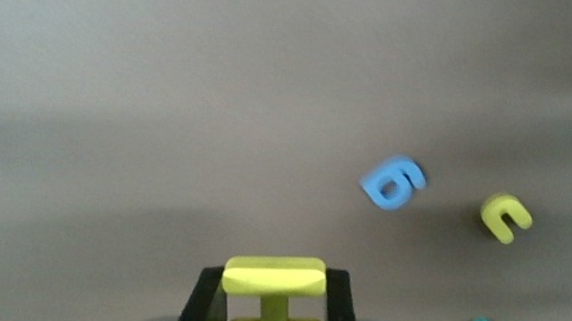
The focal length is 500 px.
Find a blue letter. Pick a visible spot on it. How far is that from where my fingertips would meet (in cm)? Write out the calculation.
Where the fingertips would meet: pixel (274, 313), depth ≈ 16.4 cm
Blue letter: pixel (397, 173), depth ≈ 28.7 cm
Forward = object depth − fingertip depth = 28.7 − 16.4 = 12.3 cm
Right of the fingertips ≈ 6.3 cm
Down from the fingertips ≈ -3.4 cm
Distance = √(forward² + right² + down²) = √(12.3² + 6.3² + (-3.4)²) = 14.2 cm
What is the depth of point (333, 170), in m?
0.294
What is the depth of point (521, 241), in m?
0.303
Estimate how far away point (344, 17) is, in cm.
28.2
